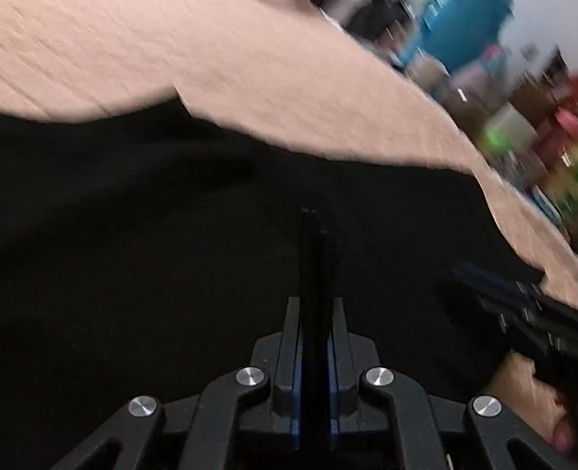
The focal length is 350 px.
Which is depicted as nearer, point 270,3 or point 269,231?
point 269,231

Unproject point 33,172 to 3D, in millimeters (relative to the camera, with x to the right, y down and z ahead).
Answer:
(-130, -29, 141)

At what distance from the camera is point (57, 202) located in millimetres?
139

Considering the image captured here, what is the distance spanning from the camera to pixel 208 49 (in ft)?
1.033

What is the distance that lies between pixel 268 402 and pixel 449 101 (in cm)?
63.0

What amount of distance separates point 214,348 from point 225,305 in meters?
0.022

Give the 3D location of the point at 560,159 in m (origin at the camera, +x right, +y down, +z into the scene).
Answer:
(0.586, -0.156, 0.579)

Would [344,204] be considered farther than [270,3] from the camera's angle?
No

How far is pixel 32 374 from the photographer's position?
0.312ft

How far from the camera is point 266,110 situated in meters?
0.286

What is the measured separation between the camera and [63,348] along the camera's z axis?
0.353 feet

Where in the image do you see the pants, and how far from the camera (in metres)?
(147, 234), 0.155 metres

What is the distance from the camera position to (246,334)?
0.149 meters

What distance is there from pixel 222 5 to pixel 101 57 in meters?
0.290

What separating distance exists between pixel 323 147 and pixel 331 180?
0.174 feet

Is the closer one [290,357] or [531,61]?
[290,357]

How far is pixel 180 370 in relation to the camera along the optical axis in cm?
12.6

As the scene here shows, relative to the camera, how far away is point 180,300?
145mm
